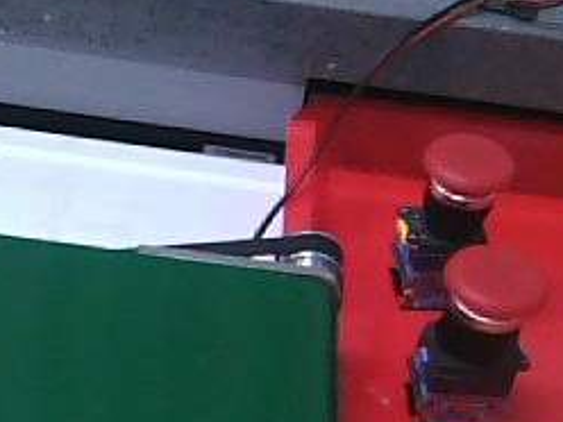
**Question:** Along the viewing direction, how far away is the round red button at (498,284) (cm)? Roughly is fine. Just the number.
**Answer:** 41

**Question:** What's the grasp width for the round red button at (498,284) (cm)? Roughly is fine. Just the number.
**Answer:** 4

